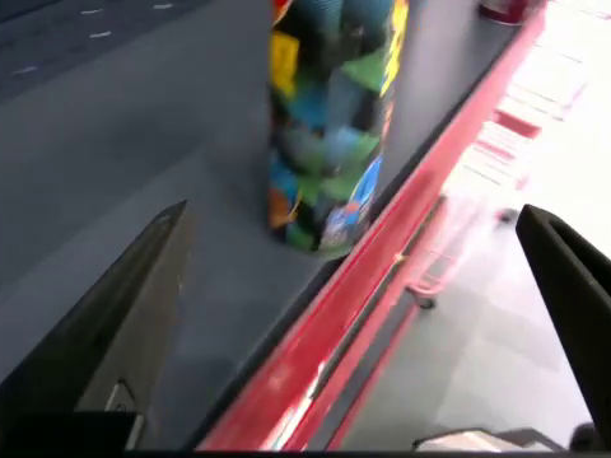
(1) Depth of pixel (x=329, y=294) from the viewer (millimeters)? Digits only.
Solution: 255
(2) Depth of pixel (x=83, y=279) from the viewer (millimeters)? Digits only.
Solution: 253
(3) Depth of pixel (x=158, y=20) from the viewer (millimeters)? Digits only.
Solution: 425
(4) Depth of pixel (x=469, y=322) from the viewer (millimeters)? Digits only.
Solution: 1274
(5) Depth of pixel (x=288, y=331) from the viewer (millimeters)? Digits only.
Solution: 237
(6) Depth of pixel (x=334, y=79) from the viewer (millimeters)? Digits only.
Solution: 180
